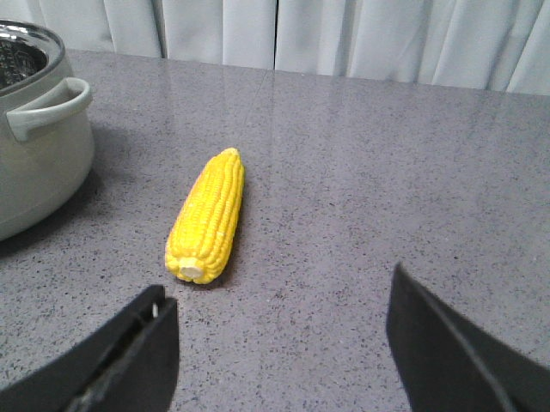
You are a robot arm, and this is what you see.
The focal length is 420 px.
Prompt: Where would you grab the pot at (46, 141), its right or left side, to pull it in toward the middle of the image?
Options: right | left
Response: right

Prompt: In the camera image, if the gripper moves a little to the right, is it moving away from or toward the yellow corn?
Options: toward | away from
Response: away from

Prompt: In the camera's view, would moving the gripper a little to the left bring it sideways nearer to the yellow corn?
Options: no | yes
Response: yes

